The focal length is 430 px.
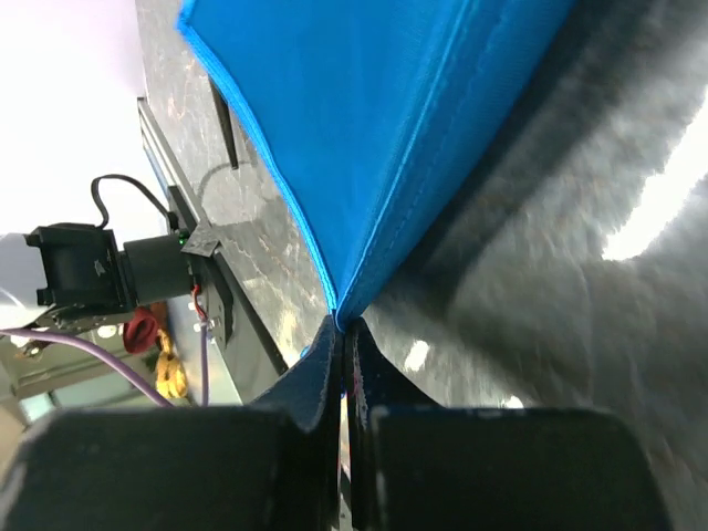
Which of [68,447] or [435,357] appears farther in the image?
[435,357]

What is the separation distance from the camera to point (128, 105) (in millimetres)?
608

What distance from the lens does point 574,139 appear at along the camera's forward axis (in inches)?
3.43

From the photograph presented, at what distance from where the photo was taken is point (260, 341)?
1.054 feet

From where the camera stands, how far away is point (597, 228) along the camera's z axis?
87mm

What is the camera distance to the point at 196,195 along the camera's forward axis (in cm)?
40.9

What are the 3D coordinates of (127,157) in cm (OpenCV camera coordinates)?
(-34.2, -16.6, 65.5)

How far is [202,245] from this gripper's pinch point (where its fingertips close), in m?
0.281

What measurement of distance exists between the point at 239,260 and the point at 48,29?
17.14 inches

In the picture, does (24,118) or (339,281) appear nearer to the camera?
(339,281)

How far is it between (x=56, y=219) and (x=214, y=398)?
0.381 metres

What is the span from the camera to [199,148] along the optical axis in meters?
0.360

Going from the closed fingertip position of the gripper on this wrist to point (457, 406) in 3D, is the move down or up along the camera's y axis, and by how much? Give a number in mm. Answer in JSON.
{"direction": "down", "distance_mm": 24}

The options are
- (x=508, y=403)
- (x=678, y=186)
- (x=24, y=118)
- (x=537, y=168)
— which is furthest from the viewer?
(x=24, y=118)

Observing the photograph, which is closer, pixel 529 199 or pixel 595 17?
pixel 595 17

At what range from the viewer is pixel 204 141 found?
340 mm

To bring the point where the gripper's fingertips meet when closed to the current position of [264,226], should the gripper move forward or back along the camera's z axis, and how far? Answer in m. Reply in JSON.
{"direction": "forward", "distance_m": 0.109}

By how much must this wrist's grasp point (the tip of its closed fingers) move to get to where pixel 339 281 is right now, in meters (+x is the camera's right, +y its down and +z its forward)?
(-0.002, -0.016, -0.010)

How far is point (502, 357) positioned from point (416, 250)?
1.66 inches

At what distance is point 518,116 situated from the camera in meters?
0.097

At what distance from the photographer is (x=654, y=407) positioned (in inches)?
3.33

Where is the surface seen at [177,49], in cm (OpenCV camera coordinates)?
(-14.4, -17.9, 35.4)

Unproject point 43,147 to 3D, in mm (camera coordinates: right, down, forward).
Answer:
(-424, -163, 588)

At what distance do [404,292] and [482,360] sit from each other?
0.123ft

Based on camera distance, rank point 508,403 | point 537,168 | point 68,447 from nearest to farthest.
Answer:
point 68,447 → point 537,168 → point 508,403

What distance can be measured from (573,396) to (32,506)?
10.3cm

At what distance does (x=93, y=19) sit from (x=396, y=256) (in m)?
0.598
